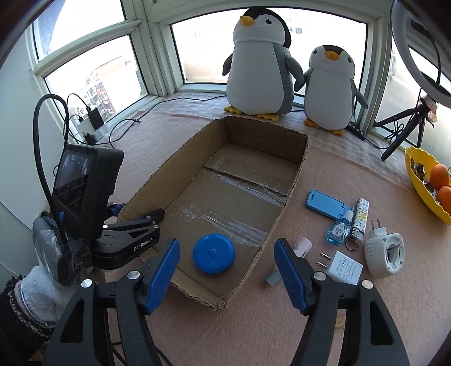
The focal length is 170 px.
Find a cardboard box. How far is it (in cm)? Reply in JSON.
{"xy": [229, 182], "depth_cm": 27.6}
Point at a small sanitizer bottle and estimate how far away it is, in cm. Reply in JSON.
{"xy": [337, 233], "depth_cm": 18.9}
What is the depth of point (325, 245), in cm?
19.9
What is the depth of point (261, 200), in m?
0.248
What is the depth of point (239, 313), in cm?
16.6
